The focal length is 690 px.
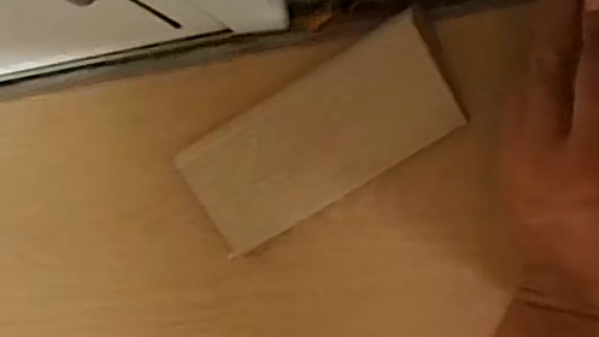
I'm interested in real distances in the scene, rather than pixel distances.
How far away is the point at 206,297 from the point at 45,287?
0.334 ft

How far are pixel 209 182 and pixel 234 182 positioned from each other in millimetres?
14

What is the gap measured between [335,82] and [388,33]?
0.126 ft

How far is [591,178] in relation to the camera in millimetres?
313

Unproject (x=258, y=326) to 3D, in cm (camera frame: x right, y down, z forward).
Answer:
(-2.4, 9.4, 41.1)

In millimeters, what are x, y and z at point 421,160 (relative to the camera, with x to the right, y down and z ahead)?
(68, -4, 395)

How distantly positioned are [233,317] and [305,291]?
4.6 centimetres

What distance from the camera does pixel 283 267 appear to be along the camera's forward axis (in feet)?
1.339

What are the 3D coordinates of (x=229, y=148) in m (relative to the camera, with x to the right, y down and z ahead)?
(-0.039, -0.011, 0.388)

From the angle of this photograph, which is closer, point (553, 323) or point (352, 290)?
point (553, 323)

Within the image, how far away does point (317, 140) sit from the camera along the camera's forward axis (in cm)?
38.9

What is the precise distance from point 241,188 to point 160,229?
0.190 feet

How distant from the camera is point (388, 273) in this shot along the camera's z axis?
0.409 metres

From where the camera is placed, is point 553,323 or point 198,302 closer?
point 553,323

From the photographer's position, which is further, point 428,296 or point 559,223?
point 428,296

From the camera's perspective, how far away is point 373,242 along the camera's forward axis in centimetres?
40.7

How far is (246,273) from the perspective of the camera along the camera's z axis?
0.407m

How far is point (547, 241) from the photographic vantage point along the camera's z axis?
0.336 metres

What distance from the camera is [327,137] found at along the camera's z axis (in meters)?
0.388

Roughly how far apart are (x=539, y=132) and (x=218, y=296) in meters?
0.200

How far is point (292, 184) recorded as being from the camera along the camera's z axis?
392 millimetres
